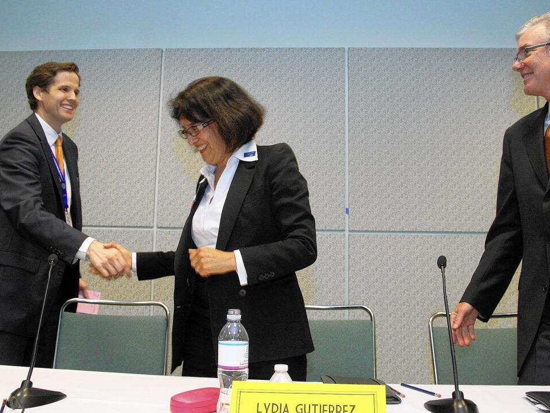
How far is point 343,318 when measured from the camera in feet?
10.4

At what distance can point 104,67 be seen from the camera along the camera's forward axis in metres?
3.44

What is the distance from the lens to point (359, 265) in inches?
127

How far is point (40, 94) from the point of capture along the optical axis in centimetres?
251

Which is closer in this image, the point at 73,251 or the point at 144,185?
the point at 73,251

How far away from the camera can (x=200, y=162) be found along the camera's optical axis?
338 cm

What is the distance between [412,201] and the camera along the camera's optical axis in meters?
3.24

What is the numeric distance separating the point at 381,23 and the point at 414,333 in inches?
77.0

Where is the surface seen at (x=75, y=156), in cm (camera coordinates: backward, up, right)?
(-259, 24, -96)

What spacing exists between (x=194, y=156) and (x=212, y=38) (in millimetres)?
816

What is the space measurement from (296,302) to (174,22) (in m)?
2.45

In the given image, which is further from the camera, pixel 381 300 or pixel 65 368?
pixel 381 300

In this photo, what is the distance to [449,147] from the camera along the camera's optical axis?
10.7 feet

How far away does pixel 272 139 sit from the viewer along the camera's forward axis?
334cm

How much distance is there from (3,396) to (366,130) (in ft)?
8.24

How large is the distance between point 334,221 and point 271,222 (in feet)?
4.82

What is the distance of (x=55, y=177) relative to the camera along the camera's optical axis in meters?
2.30

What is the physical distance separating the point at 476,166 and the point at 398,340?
114 cm

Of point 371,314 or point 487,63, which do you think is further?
point 487,63

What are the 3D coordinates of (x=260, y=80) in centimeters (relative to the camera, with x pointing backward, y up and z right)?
(-337, 78, -9)

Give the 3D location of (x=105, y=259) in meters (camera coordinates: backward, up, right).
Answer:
(-2.07, -0.20, -0.65)
